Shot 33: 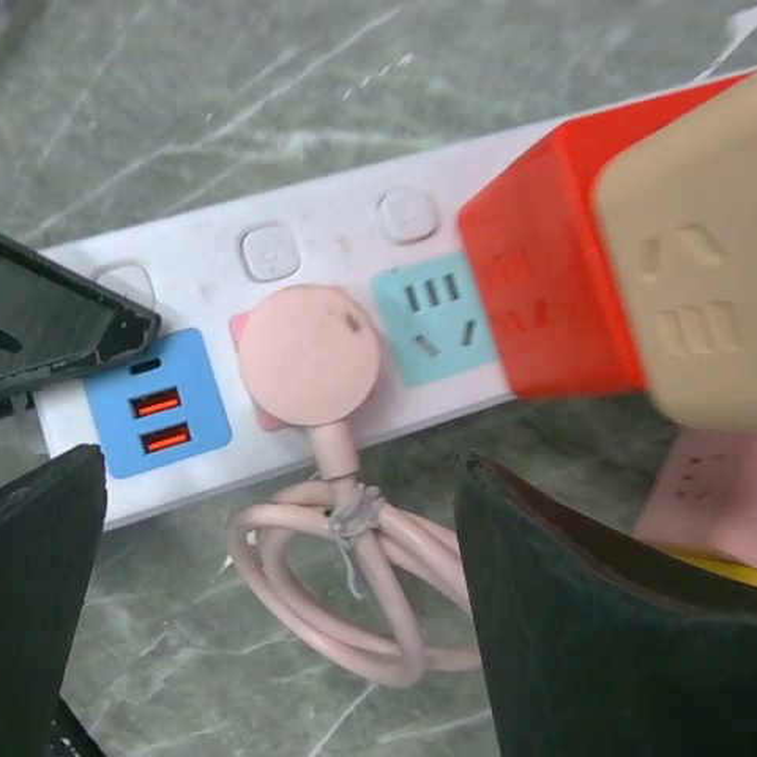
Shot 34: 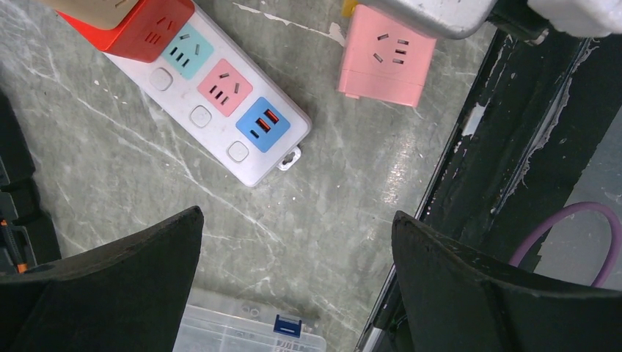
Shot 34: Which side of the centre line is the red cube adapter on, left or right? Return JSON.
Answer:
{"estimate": "left"}
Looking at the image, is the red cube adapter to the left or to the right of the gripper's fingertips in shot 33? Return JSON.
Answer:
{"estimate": "right"}
